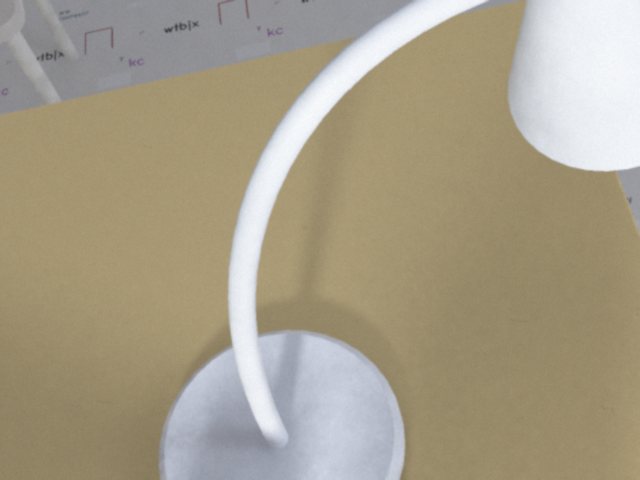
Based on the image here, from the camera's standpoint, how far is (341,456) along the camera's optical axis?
579 mm

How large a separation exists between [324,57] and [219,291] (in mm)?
215

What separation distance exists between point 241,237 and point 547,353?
0.266 meters

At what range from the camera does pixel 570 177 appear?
0.676 meters

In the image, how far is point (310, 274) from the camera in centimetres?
67.0

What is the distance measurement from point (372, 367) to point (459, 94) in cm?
23.3

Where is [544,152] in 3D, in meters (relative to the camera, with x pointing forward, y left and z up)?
(0.472, -0.107, 0.042)

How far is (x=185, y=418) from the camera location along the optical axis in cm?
60.9

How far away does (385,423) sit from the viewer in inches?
23.05

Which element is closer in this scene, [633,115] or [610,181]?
[633,115]

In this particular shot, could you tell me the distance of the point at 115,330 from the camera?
673 mm

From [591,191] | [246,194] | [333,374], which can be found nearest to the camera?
[246,194]

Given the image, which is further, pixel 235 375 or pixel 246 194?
pixel 235 375

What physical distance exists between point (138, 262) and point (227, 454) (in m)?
0.172

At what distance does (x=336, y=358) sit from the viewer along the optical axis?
613 millimetres

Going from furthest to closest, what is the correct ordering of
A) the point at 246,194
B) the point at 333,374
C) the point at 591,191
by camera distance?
the point at 591,191
the point at 333,374
the point at 246,194

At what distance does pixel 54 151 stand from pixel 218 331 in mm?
220

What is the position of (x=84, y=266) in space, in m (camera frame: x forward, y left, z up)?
(0.706, 0.168, -0.019)

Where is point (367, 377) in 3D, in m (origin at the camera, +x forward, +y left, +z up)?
(0.603, -0.029, -0.084)

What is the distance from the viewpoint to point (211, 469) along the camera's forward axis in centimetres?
58.9

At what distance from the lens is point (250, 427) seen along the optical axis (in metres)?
0.599

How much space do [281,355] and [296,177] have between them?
151 mm

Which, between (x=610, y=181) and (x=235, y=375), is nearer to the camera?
(x=235, y=375)
